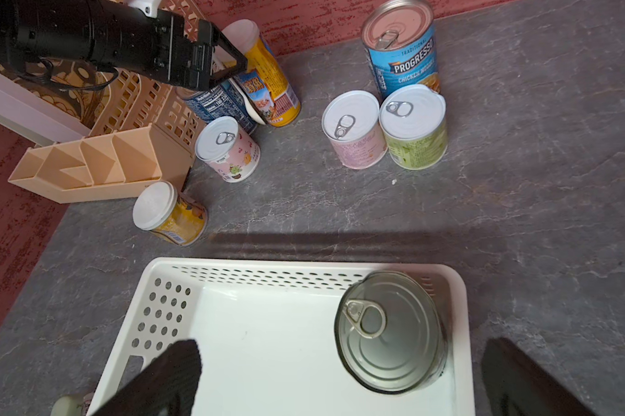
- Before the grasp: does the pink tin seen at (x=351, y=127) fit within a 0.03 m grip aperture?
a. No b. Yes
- a. No
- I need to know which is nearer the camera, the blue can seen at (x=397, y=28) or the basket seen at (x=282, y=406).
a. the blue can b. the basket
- b. the basket
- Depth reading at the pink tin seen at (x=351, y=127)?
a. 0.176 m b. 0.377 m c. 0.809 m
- b. 0.377 m
